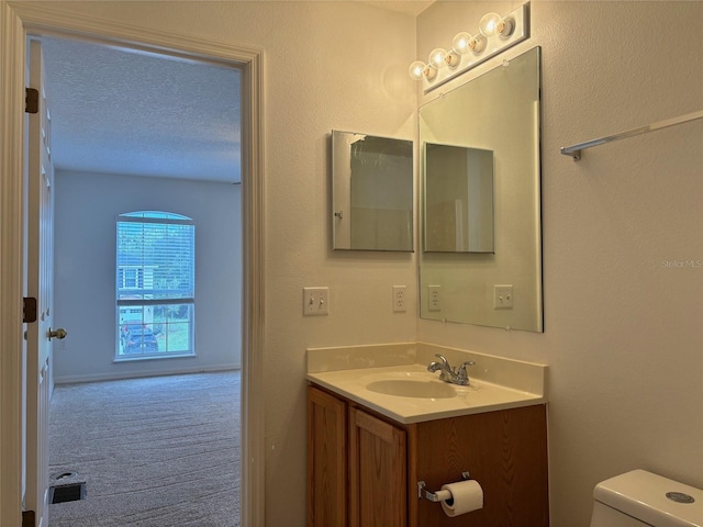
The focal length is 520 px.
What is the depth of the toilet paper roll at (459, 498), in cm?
140.9
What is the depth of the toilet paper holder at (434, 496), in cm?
143.0
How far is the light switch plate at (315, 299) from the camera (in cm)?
207.5
